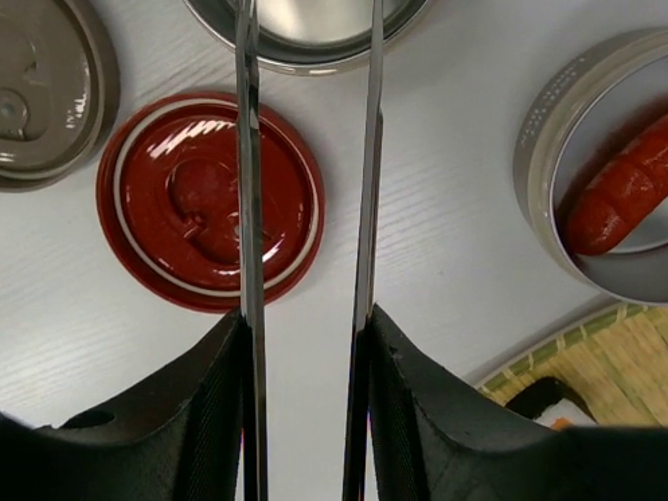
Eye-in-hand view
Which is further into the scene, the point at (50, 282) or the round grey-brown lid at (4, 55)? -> The point at (50, 282) is further.
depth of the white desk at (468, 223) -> It's about 27.5 cm away.
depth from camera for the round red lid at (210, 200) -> The round red lid at (210, 200) sits about 27.4 cm away.
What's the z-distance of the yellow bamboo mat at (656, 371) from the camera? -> The depth is 30.0 cm.
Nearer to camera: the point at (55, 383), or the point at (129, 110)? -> Pretty sure it's the point at (129, 110).
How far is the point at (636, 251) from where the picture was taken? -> Approximately 26.9 cm.
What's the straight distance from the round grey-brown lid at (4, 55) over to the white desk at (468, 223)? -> ~24.6 cm
